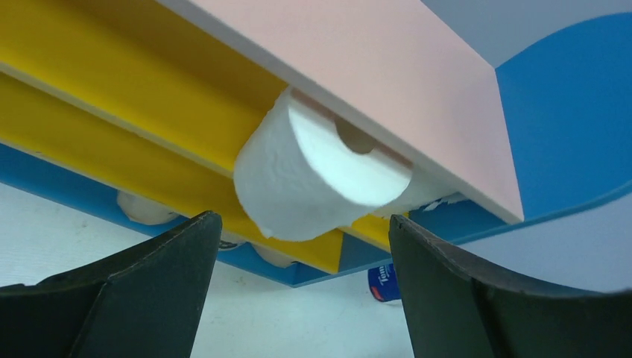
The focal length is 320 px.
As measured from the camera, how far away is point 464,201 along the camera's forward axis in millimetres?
323

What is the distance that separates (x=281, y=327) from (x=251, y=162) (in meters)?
0.38

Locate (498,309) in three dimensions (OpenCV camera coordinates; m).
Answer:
(0.035, 0.024, 0.060)

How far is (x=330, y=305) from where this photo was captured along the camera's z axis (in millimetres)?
601

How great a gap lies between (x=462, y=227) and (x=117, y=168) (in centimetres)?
37.1

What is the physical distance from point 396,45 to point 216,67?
172 mm

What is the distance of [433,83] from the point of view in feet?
0.88

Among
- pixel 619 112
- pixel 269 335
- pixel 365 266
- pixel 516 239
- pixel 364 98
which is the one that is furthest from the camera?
pixel 516 239

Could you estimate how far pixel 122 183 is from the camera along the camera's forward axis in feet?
1.16

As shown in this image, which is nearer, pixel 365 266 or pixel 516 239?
pixel 365 266

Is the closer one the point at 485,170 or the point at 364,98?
the point at 364,98

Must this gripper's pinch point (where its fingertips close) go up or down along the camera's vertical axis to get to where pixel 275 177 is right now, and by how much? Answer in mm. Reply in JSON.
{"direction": "up", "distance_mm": 21}

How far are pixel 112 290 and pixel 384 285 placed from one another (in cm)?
61.7

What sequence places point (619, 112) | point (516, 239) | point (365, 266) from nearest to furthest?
point (619, 112) < point (365, 266) < point (516, 239)

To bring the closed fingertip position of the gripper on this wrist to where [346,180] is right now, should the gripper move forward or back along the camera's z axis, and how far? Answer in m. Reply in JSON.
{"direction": "forward", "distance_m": 0.061}

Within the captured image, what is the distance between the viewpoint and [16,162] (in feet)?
1.36

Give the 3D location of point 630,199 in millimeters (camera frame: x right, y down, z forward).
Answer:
(587, 30, 593)

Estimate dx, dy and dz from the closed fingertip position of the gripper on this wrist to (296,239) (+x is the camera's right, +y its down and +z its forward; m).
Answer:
(-0.010, 0.031, 0.130)

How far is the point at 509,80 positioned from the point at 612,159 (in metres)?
0.15

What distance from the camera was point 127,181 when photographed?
0.36 m

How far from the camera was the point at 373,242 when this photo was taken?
0.35m

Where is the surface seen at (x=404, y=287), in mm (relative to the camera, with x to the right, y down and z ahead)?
(35, 40, 124)

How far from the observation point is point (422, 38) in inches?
11.36

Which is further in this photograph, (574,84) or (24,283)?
(24,283)

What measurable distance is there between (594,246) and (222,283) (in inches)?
27.74

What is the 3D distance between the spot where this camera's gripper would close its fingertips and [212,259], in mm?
44

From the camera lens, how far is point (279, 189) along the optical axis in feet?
0.76
